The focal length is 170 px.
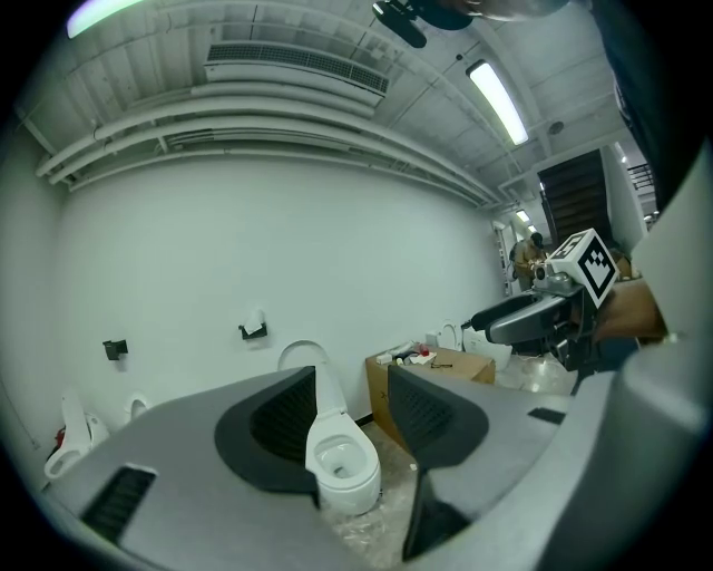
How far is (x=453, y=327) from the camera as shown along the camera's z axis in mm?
1655

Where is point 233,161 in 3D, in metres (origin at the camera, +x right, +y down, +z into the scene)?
(-1.044, -1.064, 1.048)

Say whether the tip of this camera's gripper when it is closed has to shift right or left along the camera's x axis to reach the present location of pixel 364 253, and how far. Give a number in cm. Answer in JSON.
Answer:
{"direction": "right", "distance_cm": 7.1}

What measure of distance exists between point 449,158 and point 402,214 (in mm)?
1422

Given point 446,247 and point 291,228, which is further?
point 446,247

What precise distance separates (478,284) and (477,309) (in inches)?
16.55

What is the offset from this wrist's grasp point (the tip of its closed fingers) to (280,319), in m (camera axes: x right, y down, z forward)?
(-0.558, 0.190, 1.037)

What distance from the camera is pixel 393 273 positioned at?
163.8cm

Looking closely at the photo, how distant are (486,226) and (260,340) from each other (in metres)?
4.34

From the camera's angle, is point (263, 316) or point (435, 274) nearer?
point (263, 316)

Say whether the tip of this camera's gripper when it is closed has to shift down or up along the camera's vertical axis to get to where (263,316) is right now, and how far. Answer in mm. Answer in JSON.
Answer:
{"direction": "down", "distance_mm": 159}

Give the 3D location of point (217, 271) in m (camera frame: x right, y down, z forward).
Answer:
(-0.962, -0.101, 0.978)

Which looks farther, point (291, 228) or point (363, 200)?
point (363, 200)

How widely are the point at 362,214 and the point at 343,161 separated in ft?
1.91

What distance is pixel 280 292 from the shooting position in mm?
1165

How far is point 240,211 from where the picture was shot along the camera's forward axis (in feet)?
3.52

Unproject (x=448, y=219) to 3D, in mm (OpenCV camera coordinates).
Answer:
(1386, -1007, 2253)

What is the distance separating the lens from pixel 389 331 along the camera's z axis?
154.8 centimetres

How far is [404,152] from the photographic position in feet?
4.82

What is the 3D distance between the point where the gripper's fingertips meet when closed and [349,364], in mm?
1375

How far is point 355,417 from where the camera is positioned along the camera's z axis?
1.32 meters

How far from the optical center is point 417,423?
6.5 centimetres

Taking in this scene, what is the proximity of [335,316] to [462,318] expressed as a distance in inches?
74.45

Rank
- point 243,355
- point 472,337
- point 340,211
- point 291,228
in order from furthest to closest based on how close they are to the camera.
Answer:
point 472,337
point 340,211
point 291,228
point 243,355

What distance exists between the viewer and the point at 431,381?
0.07 metres

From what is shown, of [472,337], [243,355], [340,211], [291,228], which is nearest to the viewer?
[243,355]

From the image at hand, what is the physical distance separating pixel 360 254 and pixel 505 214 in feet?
15.77
